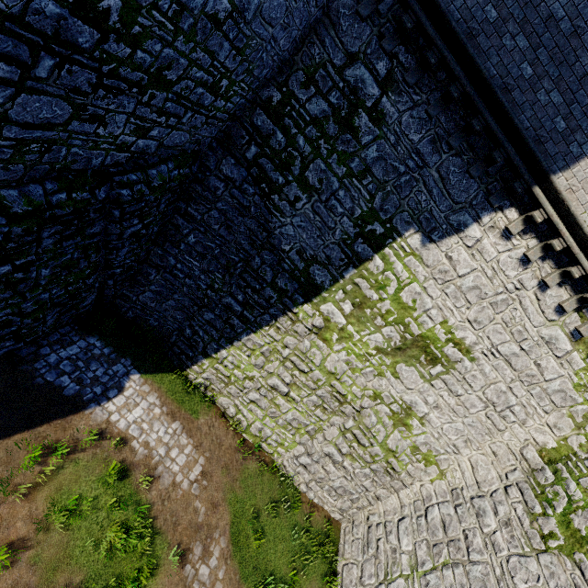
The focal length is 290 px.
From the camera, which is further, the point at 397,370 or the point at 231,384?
the point at 231,384

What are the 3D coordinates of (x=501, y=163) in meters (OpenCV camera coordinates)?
(5.66, -3.55, 8.03)

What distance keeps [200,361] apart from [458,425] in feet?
33.6

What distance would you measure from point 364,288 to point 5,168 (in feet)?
29.8

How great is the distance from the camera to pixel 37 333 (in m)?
8.09

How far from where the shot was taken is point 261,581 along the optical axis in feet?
31.0

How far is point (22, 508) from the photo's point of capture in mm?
6691

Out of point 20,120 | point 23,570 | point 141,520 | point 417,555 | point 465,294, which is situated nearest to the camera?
point 20,120

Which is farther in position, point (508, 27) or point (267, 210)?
point (267, 210)

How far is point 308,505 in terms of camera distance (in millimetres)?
12422

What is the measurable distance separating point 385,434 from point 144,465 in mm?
8692

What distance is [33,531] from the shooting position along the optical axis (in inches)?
262

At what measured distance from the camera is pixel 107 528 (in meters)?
7.49

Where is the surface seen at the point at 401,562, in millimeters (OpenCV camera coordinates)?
(3888, 9762, 10680)

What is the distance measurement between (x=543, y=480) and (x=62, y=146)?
15842 mm

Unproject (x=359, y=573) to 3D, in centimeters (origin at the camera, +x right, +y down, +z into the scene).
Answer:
(254, 1080, 1135)

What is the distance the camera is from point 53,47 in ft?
12.5

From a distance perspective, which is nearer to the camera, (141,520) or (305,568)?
(141,520)

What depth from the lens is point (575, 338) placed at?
9234 mm

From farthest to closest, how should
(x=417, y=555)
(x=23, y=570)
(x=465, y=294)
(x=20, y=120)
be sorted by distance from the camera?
(x=417, y=555), (x=465, y=294), (x=23, y=570), (x=20, y=120)

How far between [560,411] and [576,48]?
10.6 meters

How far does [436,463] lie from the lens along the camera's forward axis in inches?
476

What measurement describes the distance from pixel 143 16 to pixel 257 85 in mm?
4500
